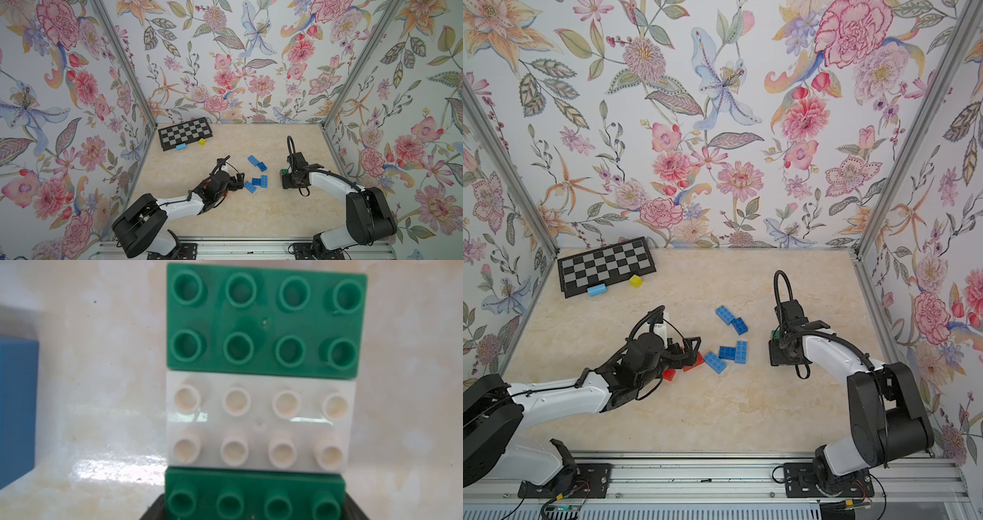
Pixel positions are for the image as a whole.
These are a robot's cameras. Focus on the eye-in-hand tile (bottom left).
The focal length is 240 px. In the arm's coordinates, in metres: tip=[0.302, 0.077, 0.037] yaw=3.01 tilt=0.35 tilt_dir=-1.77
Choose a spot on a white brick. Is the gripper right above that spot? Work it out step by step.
White brick: at (260, 420)
Spot straight below the gripper: (252, 511)
Offset right in the image ≈ 0.002 m
Offset up in the image ≈ 0.039 m
Image right, in the arm's axes = (cos(yaw), sin(yaw)) = (cos(3.01), sin(3.01)) = (-0.991, 0.131)
Image up, in the arm's axes = (-sin(yaw), cos(yaw)) = (-0.131, -0.991)
Move = offset right * image right + offset up * image up = 0.002 * (-0.991, 0.131) + 0.039 * (-0.131, -0.991) = (-0.007, -0.038) m
Target = tip + move = (0.302, 0.077) + (-0.007, -0.038) = (0.295, 0.039) m
Length of the move = sqrt((-0.007)^2 + (-0.038)^2) = 0.039 m
Lined up (within 0.02 m)? 0.039 >= 0.02, so no
